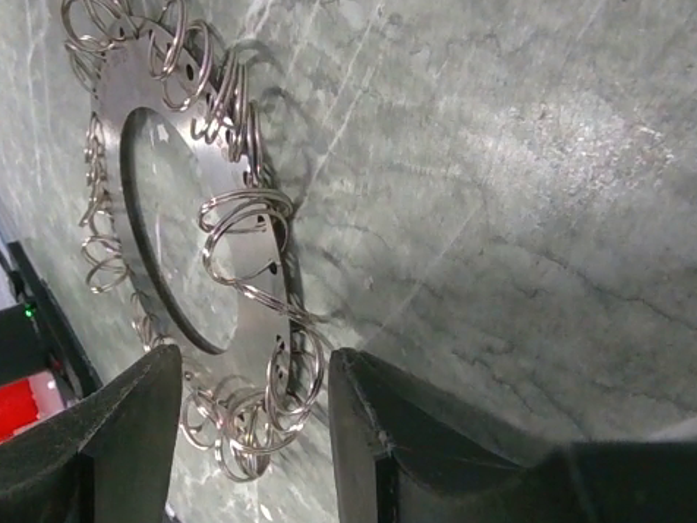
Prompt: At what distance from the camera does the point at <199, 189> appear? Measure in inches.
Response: 7.6 inches

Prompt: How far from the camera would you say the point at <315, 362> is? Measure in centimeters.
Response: 16.5 centimeters

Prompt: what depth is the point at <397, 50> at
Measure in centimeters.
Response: 11.0 centimeters

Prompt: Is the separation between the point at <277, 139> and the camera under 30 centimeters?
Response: Yes

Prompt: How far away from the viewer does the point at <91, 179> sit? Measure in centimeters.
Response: 26.0 centimeters

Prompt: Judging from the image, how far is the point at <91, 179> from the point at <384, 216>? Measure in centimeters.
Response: 17.9 centimeters

